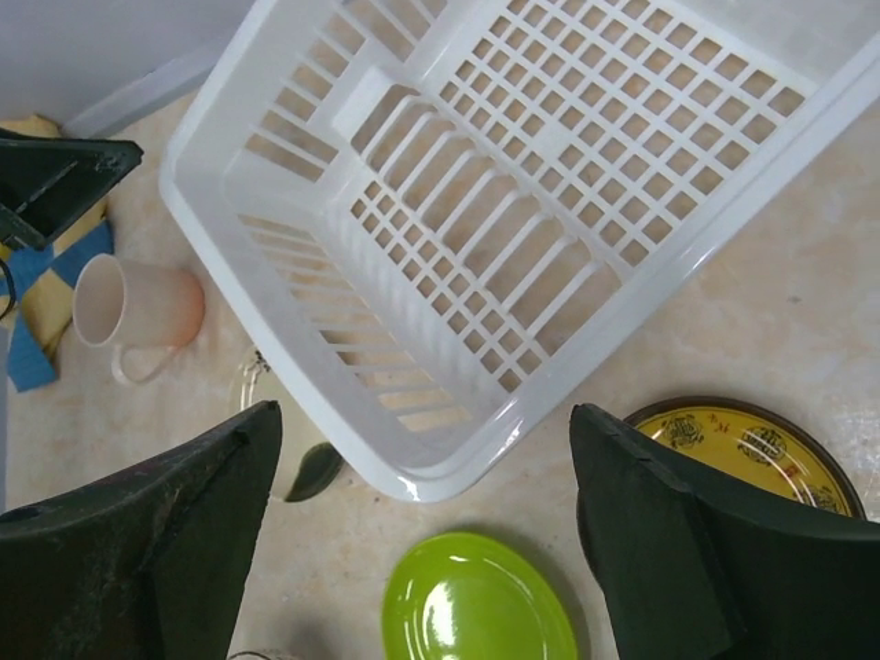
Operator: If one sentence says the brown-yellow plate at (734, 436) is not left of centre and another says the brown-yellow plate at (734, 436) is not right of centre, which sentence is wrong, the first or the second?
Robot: the second
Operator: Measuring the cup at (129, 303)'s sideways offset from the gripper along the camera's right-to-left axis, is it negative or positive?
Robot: positive
